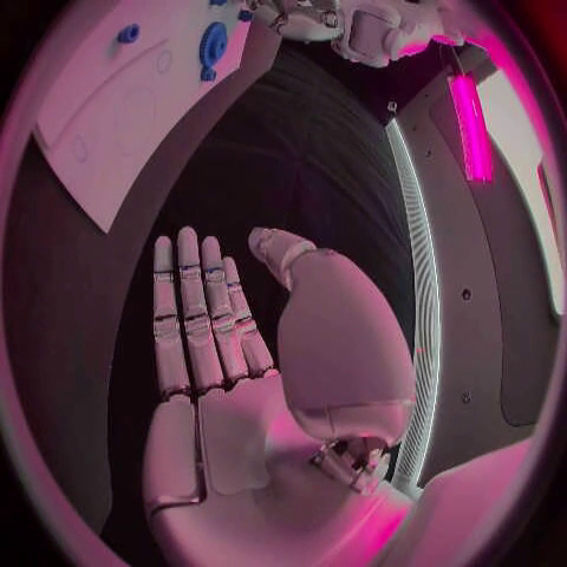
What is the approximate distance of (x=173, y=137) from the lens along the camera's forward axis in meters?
0.18
